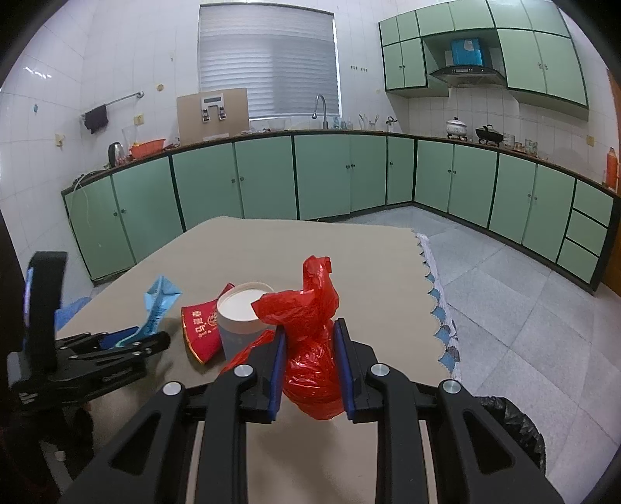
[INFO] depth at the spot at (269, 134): 146.6 cm
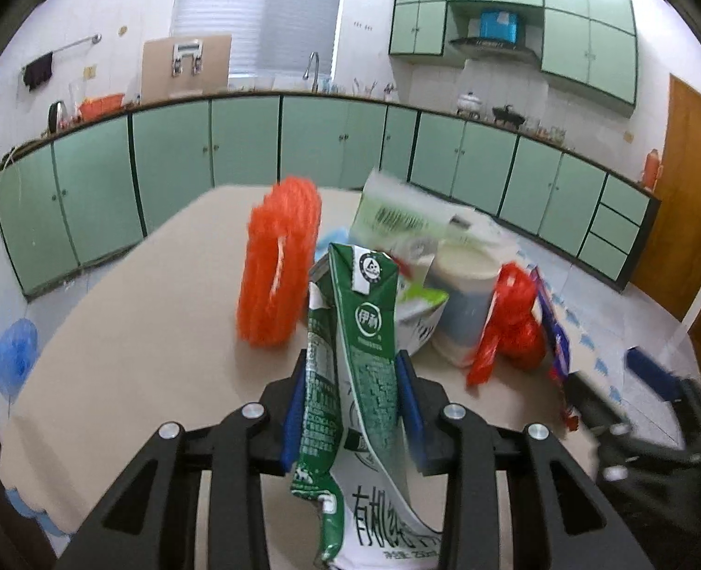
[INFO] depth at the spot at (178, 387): 16.6 cm
